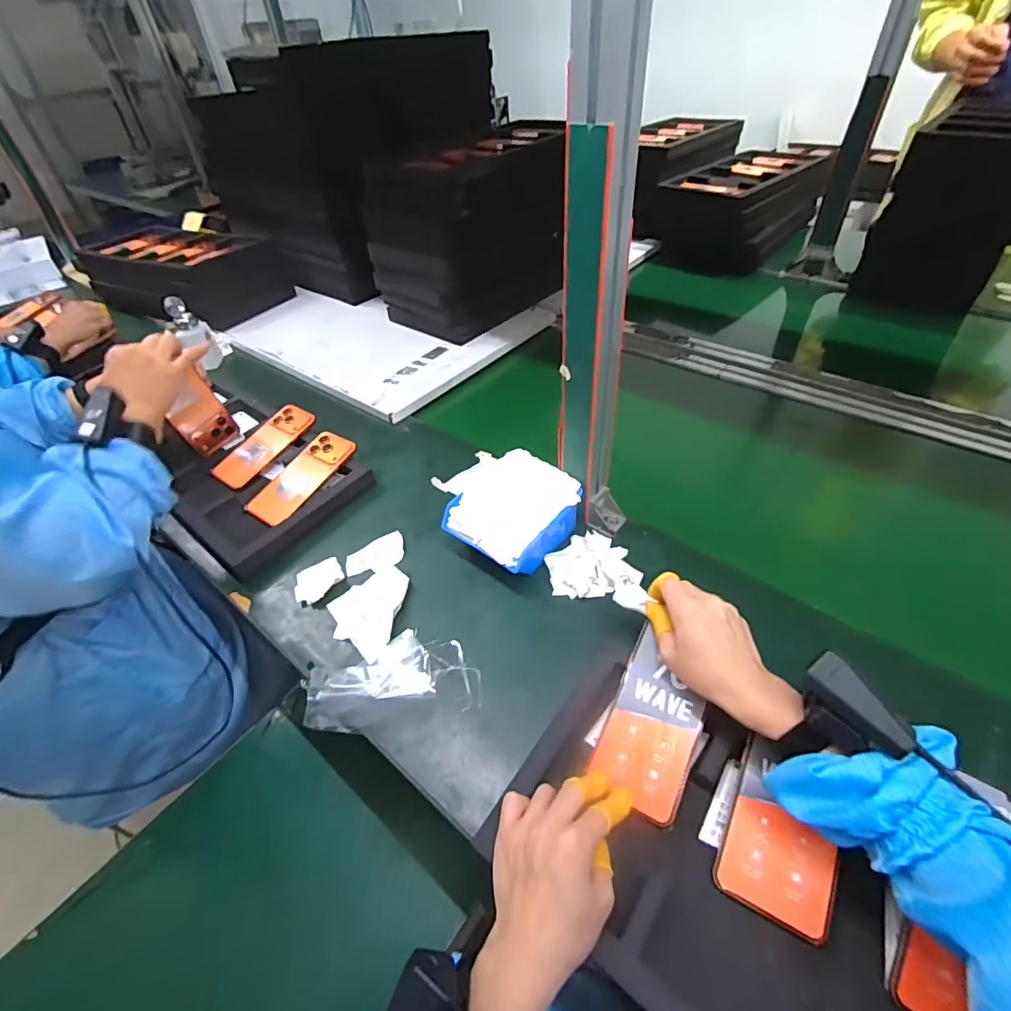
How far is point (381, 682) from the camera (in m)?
0.521
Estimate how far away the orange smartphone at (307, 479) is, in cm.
74.6
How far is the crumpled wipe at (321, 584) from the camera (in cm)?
63.2
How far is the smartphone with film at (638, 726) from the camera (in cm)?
44.3
